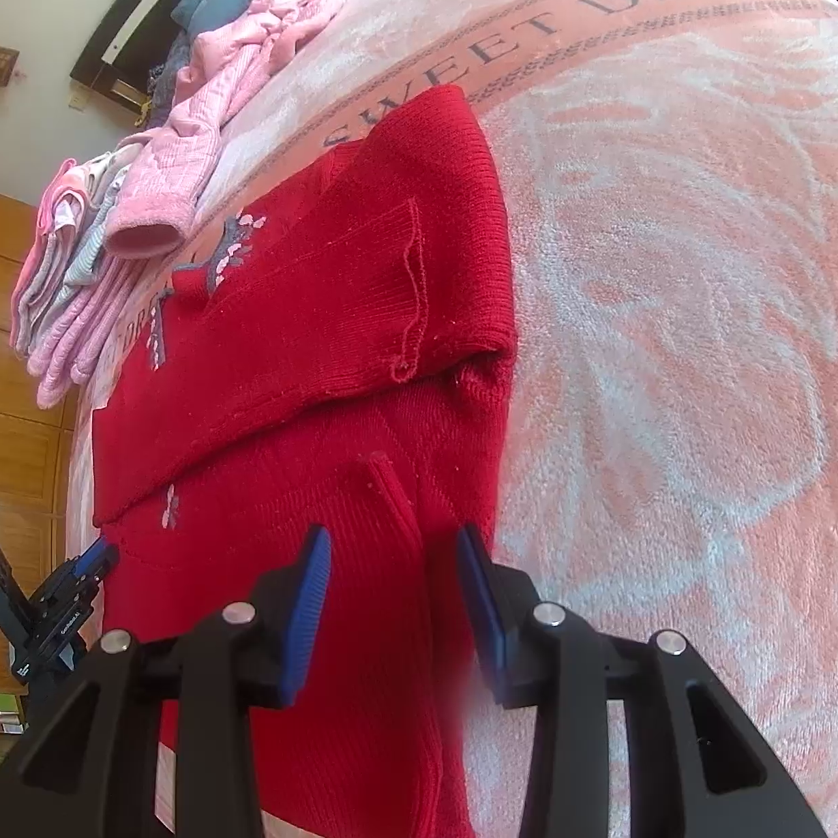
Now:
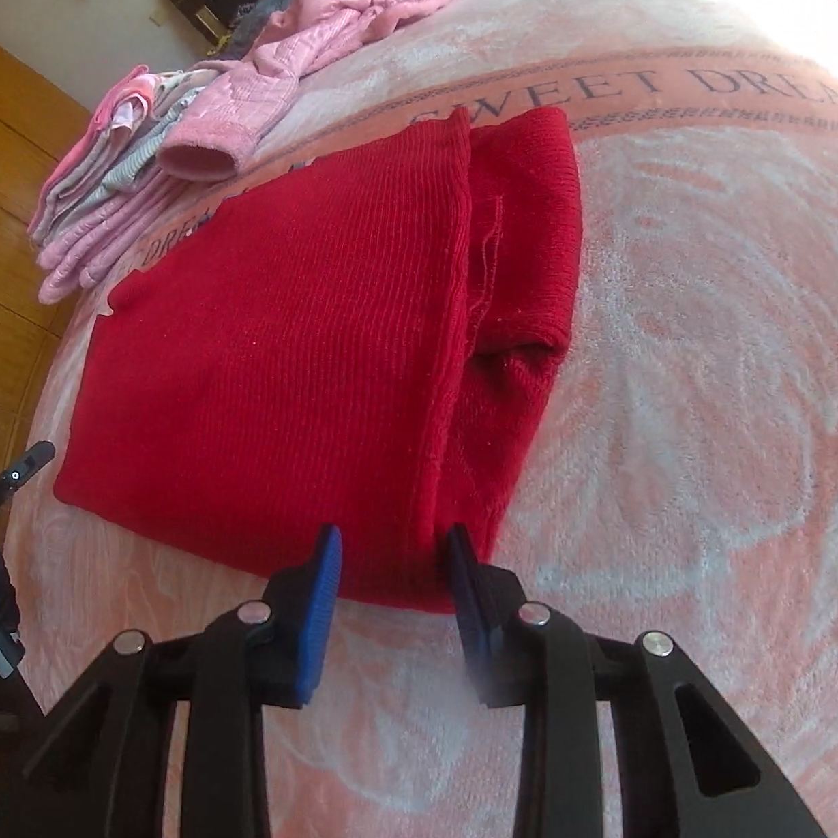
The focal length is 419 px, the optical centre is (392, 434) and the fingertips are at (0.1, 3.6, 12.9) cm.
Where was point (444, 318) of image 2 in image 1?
[385, 346]
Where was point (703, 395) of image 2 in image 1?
[675, 356]
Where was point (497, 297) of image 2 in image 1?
[432, 310]
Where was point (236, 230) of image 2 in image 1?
[194, 299]
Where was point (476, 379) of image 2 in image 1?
[431, 403]
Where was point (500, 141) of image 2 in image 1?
[401, 138]
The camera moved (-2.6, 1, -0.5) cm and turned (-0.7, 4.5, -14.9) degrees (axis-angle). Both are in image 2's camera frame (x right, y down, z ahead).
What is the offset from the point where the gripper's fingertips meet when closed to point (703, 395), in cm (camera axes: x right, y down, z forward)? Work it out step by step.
Same point in image 1: (675, 356)
Lens distortion: too large to triangulate
Depth by eye ≈ 11.0 cm
Right of the camera ≈ 10.3 cm
Down from the camera ≈ -1.3 cm
Offset = (right, down, depth) − fingertips = (10.3, -1.3, 11.0) − (0.1, 3.6, 12.9) = (10.2, -4.9, -1.9) cm
If I closed now, would that point be between the fingertips? no
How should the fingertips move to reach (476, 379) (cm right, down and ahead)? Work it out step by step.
Same point in image 1: (431, 403)
Lens distortion: small
Corrected for the turn = (431, 403) rotated by (0.7, -4.5, 14.9) degrees = (406, 405)
Disparity in x = 406 − 476 = -70 px
Pixels from centre = 406 − 392 = 14 px
Depth = (focal length × move right − pixels from centre × move ahead) / disparity = (419 × (-2.6) − 14 × (-0.5)) / (-70) = (-1089.4 − (-7)) / (-70) = -1082.4 / (-70) = 15.5 cm
Right of the camera = (x − centre x) × depth / focal length = (476 − 392) × 15.5 / 419 = 3.1 cm
Down from the camera = (y − centre y) × depth / focal length = (379 − 434) × 15.5 / 419 = -2.0 cm
Offset = (right, down, depth) − fingertips = (3.1, -2.0, 15.5) − (0.1, 3.6, 12.9) = (3.0, -5.6, 2.6) cm
If I closed now, would that point be between the fingertips? no
